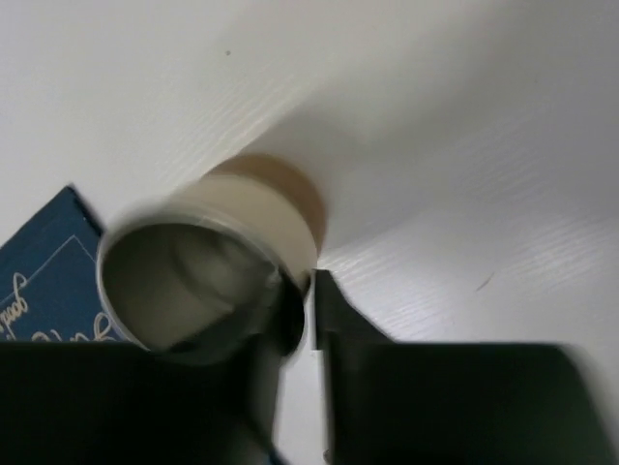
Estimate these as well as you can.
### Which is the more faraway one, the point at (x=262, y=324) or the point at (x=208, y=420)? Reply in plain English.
the point at (x=262, y=324)

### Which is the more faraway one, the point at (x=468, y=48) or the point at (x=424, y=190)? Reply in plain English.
the point at (x=424, y=190)

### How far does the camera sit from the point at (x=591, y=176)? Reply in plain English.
It's about 16.3 centimetres away.

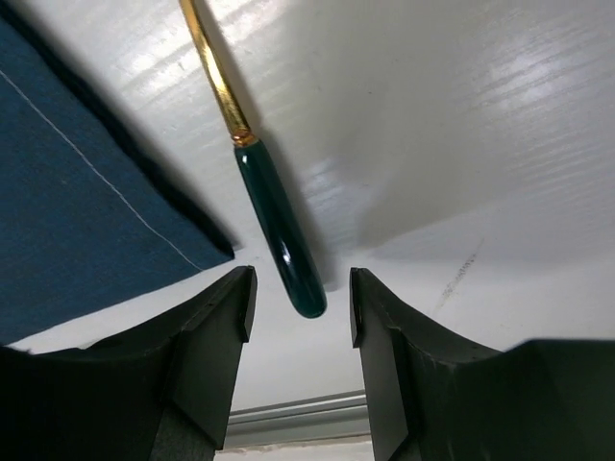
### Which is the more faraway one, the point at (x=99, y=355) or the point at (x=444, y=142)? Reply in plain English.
the point at (x=444, y=142)

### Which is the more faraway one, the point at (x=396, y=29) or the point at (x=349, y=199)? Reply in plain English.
the point at (x=349, y=199)

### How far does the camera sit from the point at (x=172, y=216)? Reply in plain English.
It's about 15.1 centimetres away.

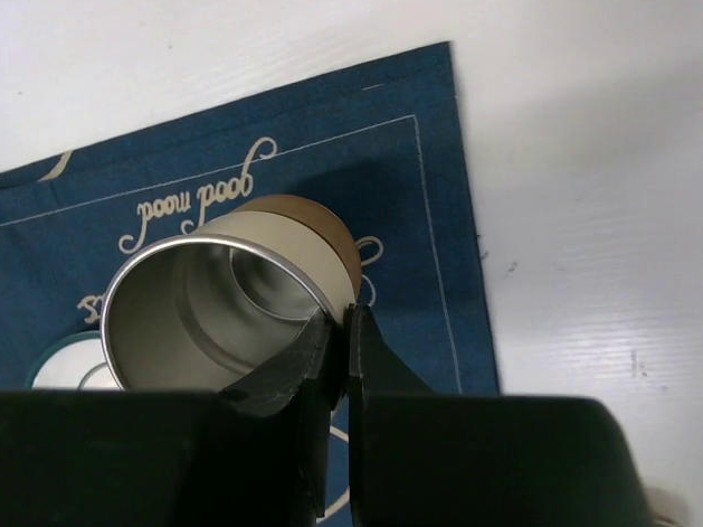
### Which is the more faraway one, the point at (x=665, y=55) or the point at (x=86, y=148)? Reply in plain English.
the point at (x=86, y=148)

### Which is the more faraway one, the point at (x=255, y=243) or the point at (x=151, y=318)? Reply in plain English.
the point at (x=151, y=318)

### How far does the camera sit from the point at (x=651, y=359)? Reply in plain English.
It's about 19.6 centimetres away.

